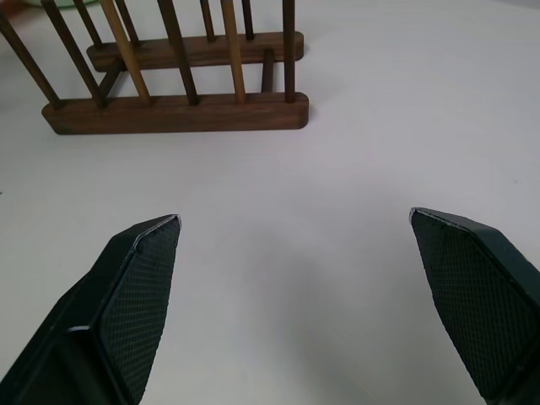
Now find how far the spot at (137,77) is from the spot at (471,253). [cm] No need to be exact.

24 cm.

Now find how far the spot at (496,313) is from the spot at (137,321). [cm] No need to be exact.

7 cm.

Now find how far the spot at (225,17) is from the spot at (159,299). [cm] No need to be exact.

19 cm.

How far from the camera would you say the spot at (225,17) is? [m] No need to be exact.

0.20 m.

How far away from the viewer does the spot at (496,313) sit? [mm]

65 mm.

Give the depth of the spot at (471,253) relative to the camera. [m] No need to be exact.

0.07 m.

